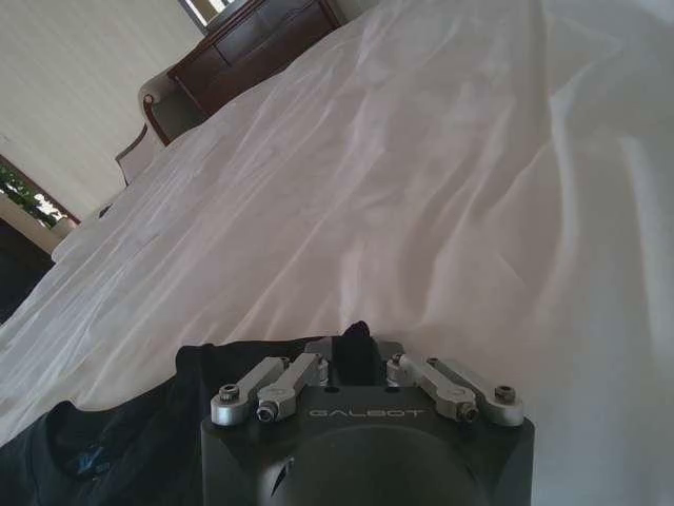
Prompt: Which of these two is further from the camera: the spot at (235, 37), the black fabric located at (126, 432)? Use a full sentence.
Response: Ranking the spot at (235, 37) and the black fabric located at (126, 432) by depth, the farther comes out as the spot at (235, 37).

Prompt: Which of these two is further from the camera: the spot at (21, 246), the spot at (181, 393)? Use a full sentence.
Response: Ranking the spot at (21, 246) and the spot at (181, 393) by depth, the farther comes out as the spot at (21, 246).

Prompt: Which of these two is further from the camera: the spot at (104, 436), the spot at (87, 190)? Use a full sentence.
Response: Ranking the spot at (104, 436) and the spot at (87, 190) by depth, the farther comes out as the spot at (87, 190).

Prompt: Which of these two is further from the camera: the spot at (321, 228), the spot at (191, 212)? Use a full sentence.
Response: Ranking the spot at (321, 228) and the spot at (191, 212) by depth, the farther comes out as the spot at (191, 212).

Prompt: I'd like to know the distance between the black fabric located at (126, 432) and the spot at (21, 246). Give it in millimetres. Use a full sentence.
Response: Going straight from the black fabric located at (126, 432) to the spot at (21, 246) covers 5164 millimetres.

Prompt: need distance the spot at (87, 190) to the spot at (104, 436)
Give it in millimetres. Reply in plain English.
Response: Straight-line distance, the spot at (87, 190) to the spot at (104, 436): 4290 millimetres.

